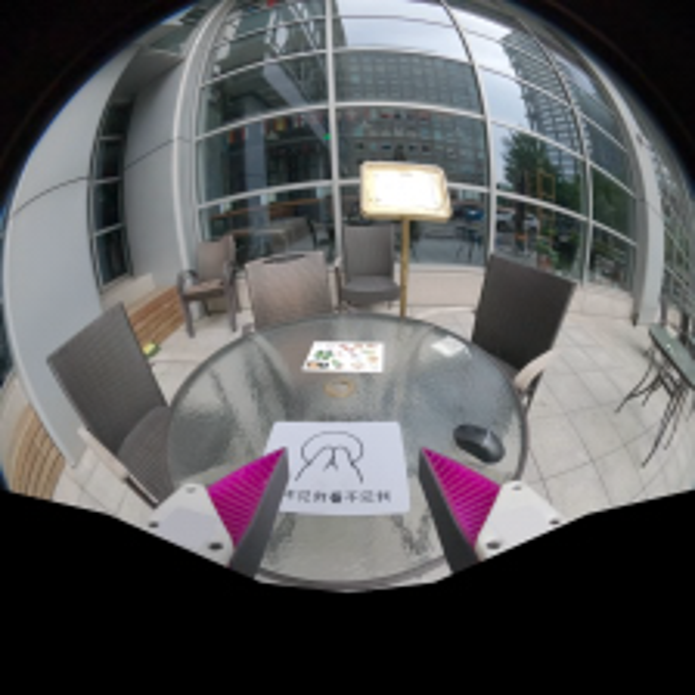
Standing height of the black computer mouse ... 3.7 cm
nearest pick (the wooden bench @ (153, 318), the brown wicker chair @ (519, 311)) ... the brown wicker chair
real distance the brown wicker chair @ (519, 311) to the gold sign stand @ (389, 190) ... 86.7 cm
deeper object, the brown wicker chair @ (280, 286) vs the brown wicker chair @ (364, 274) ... the brown wicker chair @ (364, 274)
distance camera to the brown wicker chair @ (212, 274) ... 287.7 cm
